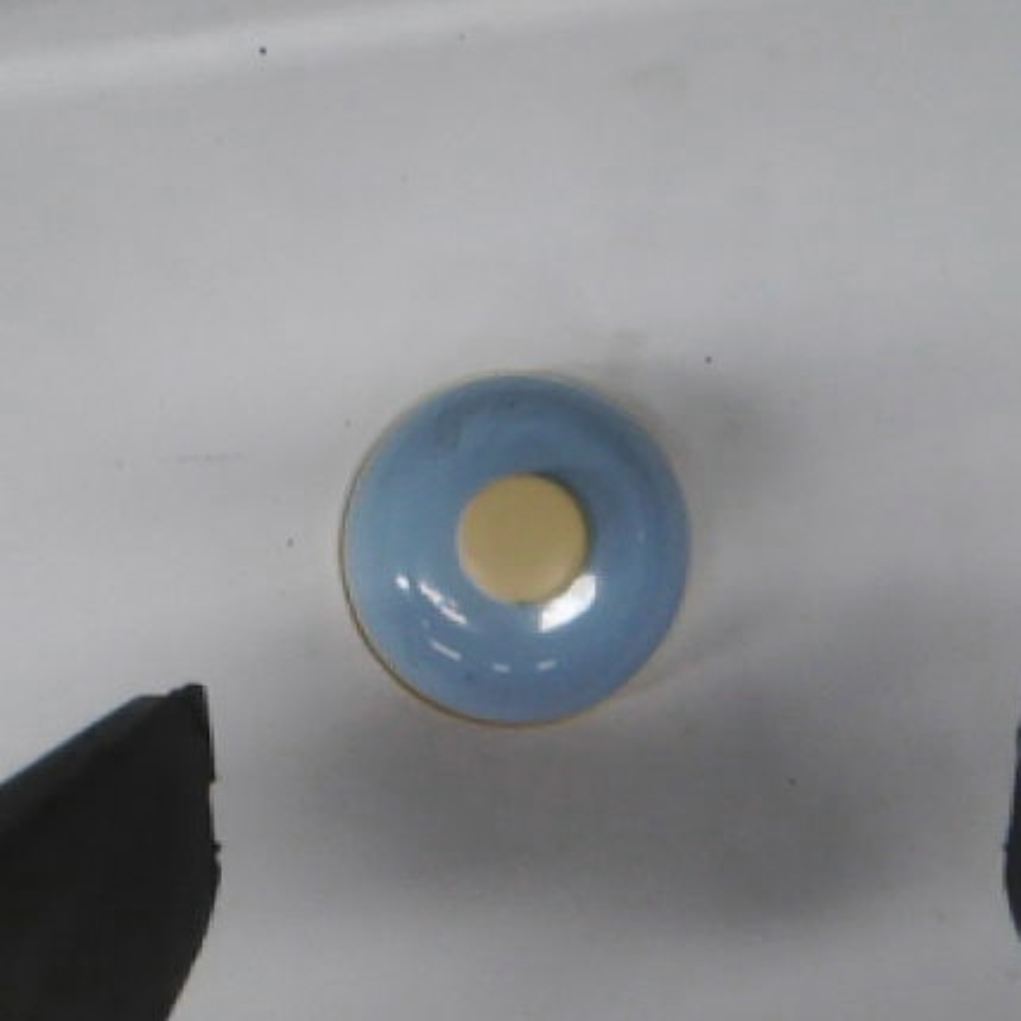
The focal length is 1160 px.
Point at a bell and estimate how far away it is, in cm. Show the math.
Pixel: (517, 548)
Edges: (515, 374), (515, 724)
Apparent size = 724 - 374 = 350 px
Actual size ~ 6.0 cm
Depth = focal length * actual size / apparent size = 1160 * 6.0 / 350 = 19.9 cm
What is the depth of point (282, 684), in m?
0.220
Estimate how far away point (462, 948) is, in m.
0.219
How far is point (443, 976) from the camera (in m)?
0.218
